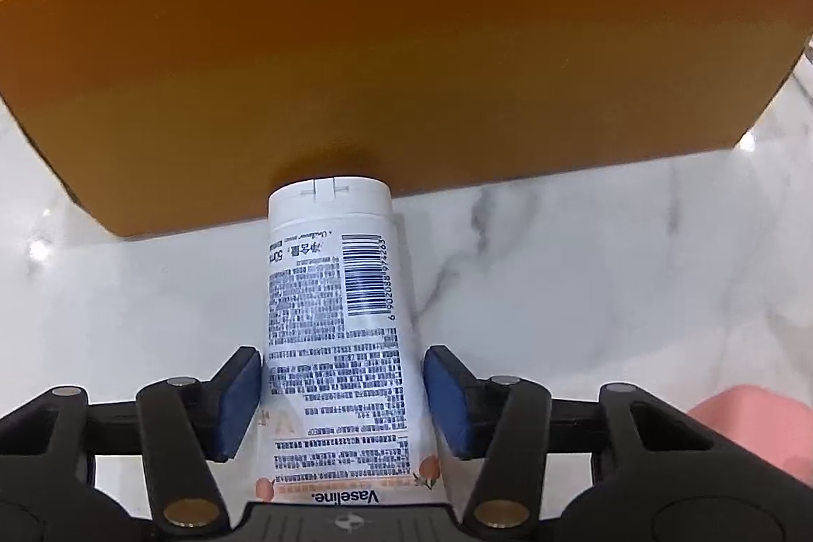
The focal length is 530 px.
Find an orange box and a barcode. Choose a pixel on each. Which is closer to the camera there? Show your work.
Orange box: at (402, 40), depth ≈ 13.0 cm
Barcode: at (364, 251), depth ≈ 15.6 cm
Compare the depths: 13.0 < 15.6
Answer: orange box
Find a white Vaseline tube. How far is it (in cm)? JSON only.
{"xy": [347, 433], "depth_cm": 12.9}
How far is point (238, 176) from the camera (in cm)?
17.0
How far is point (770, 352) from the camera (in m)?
0.153
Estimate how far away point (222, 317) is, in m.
0.178
